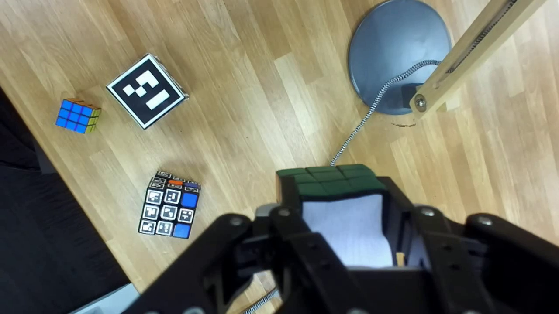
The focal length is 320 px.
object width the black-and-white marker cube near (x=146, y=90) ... 5.6 cm
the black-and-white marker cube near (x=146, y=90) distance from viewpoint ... 32.4 cm
